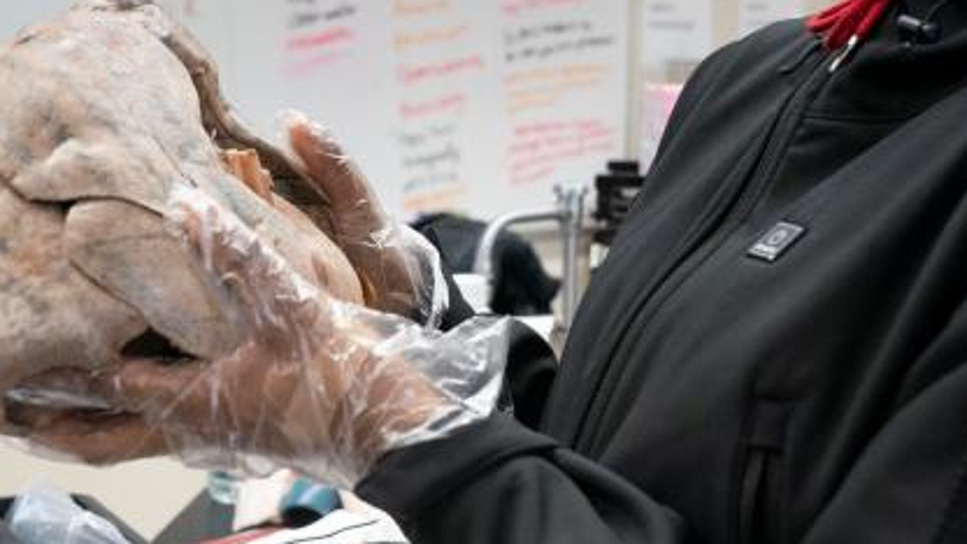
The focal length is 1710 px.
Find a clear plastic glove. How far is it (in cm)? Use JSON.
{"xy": [273, 375], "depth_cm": 60.7}
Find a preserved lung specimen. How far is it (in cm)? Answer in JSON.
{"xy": [96, 205], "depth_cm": 62.6}
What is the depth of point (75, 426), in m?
0.64
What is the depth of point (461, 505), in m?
0.58
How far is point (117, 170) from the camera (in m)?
0.63
